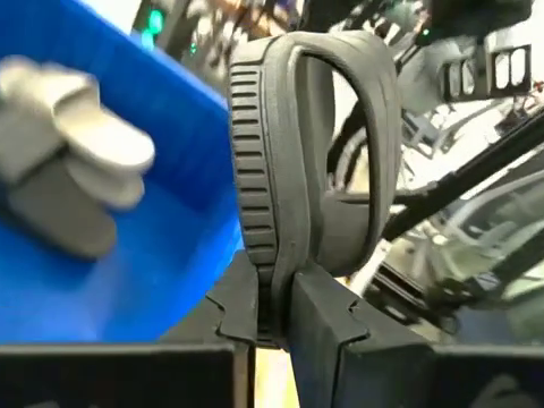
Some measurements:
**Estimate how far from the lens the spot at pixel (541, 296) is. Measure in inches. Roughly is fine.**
72 in

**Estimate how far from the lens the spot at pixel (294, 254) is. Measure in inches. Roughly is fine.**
4 in

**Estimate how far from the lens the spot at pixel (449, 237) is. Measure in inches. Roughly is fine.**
100 in

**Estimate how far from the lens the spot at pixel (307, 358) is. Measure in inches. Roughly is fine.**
3 in

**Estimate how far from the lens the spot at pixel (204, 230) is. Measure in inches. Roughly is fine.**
25 in

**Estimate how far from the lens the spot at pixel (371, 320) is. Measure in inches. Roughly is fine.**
3 in

